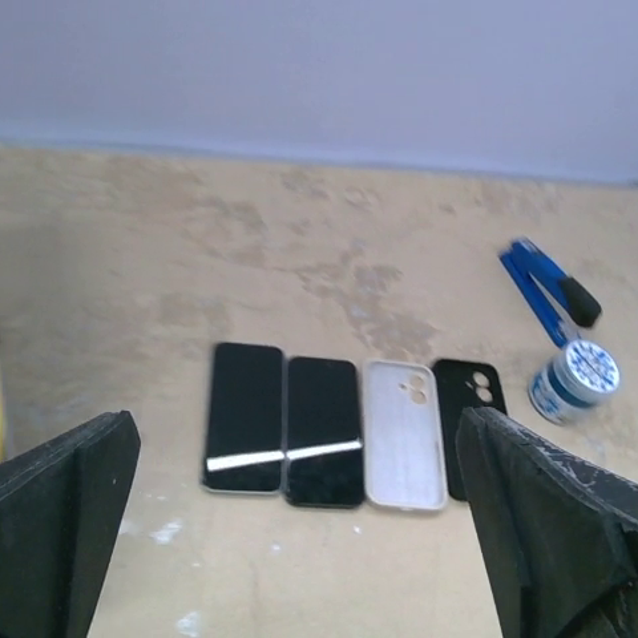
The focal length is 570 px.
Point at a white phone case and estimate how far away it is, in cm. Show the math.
Location: (406, 475)
Opposite edges: (402, 363), (406, 510)
Size in the image = sqrt((406 - 402)**2 + (510 - 363)**2) = 147 px
Real size ~ 14.8 cm
Distance from the camera = focal length * real size / size in the image = 570 * 14.8 / 147 = 57.4 cm
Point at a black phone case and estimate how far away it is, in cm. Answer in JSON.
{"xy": [456, 386], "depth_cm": 59.3}
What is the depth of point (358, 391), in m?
0.556
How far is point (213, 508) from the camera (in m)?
0.465
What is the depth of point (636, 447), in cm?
60.9
